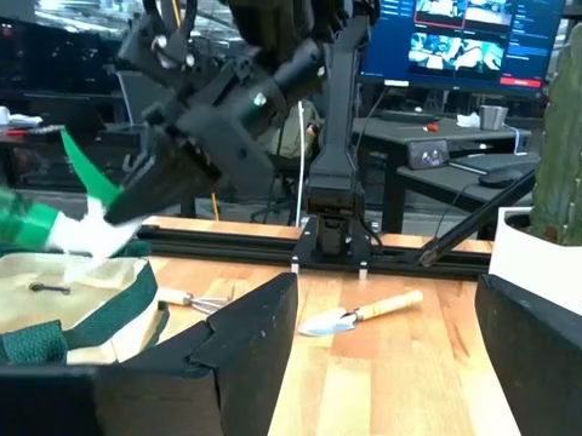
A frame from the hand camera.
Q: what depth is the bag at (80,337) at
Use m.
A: 0.224 metres
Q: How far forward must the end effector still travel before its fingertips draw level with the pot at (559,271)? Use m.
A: 0.297 metres
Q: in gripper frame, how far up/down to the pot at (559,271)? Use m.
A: down: 0.147 metres
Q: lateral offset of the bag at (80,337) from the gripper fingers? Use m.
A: left: 0.165 metres
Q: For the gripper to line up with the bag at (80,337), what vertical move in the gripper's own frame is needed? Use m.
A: down: 0.084 metres
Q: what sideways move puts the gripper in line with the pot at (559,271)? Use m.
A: right: 0.225 metres
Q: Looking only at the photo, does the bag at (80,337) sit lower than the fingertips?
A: yes
